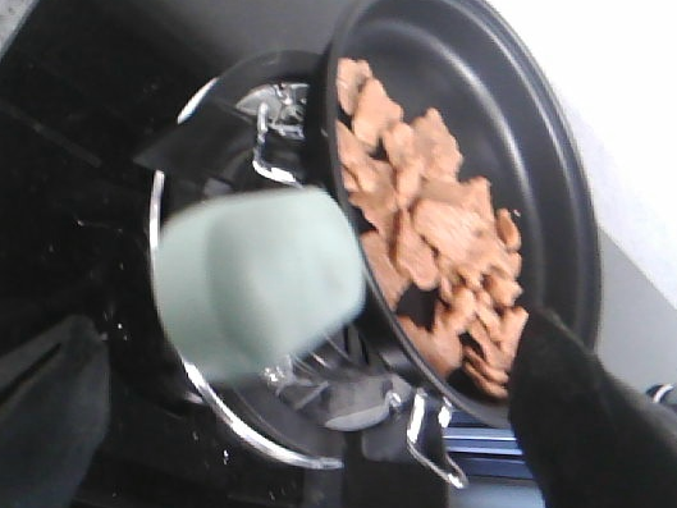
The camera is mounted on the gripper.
### camera to the spot at (623,411) distance pls
Give it in millimetres. Format: JSON
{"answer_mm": 80}

### Between the spot at (292,196) and the spot at (612,96), how much farther out is the latter? Give it in millimetres. Format: JSON
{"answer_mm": 397}

### Estimate depth: the spot at (55,330). Give it in millimetres. Format: JSON
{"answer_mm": 89}

### Say the depth of the spot at (461,388). Give it in millimetres. Format: JSON
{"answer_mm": 212}

### Distance between the spot at (28,10) and the spot at (623,411) please
Give it in millimetres. Format: JSON
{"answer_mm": 214}

### distance camera the spot at (28,10)
Give it in millimetres. Format: JSON
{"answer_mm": 207}

### Estimate, in the real 3D scene, the distance from the spot at (612,96) to the spot at (55,330). Give it in millimetres. Format: JSON
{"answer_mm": 528}

